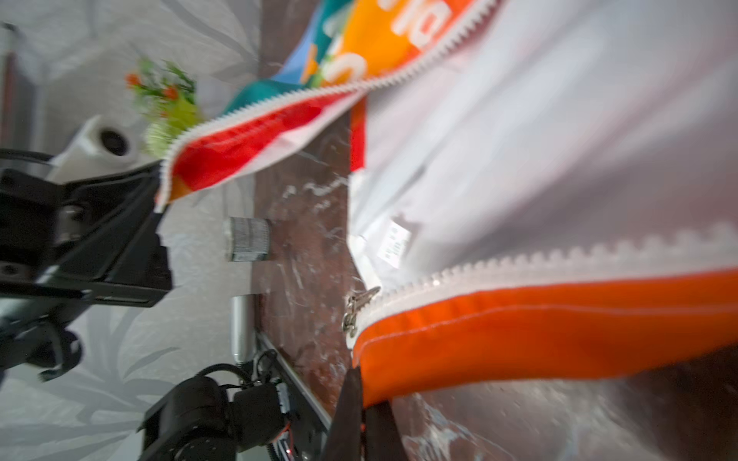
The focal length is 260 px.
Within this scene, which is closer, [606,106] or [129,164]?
[606,106]

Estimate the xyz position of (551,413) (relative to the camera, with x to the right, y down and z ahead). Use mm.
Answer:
(87, 77, 117)

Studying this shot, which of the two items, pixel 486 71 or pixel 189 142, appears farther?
pixel 189 142

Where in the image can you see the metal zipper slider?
[356,310]

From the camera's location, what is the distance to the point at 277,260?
0.43 m

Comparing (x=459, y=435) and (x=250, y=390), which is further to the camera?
(x=250, y=390)

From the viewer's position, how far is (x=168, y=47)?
526 millimetres

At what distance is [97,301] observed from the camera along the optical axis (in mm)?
174

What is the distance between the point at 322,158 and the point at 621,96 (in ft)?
0.87

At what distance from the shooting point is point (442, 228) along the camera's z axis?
0.14 metres

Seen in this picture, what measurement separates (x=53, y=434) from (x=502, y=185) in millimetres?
797

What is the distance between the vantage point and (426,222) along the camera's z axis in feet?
0.49

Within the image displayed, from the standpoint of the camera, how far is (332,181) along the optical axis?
28.7 centimetres

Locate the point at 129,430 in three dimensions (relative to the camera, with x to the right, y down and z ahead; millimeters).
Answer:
(-467, 377, 526)

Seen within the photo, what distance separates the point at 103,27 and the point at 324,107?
596 mm

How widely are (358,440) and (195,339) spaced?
2.163ft

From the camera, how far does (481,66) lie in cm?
10.8

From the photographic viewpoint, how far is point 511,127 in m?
0.10
